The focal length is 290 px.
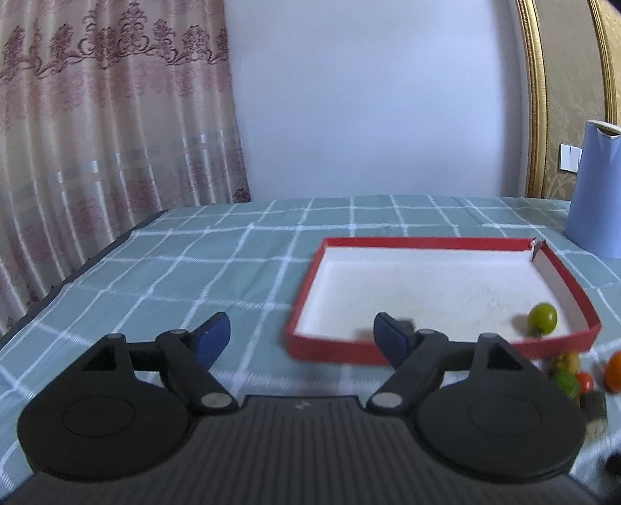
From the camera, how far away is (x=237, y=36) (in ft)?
3.268

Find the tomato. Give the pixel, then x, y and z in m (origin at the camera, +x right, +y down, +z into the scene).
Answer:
(543, 318), at (0.217, 0.062, 0.202)

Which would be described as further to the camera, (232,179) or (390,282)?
(232,179)

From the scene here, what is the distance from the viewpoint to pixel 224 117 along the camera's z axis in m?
1.175

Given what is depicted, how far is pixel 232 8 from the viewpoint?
3.043 ft

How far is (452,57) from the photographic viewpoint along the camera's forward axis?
765 millimetres

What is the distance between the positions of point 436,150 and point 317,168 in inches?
19.12

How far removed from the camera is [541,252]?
1.005 ft

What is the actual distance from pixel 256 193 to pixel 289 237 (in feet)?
3.034

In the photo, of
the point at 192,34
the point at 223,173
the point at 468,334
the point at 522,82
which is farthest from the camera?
the point at 223,173

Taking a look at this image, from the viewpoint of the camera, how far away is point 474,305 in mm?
275

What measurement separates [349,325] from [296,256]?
16.0cm

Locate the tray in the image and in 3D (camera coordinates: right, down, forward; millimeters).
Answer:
(426, 242), at (151, -13, 357)

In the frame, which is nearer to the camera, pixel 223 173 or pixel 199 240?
pixel 199 240

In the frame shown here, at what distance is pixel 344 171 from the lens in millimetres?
1128

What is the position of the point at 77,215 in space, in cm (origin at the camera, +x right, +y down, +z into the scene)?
(-72.0, -11.2, 68.2)

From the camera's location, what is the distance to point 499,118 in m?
0.796

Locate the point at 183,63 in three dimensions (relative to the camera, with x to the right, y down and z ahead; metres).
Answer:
(-0.510, -0.766, 0.915)

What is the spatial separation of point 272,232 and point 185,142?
81.6 centimetres
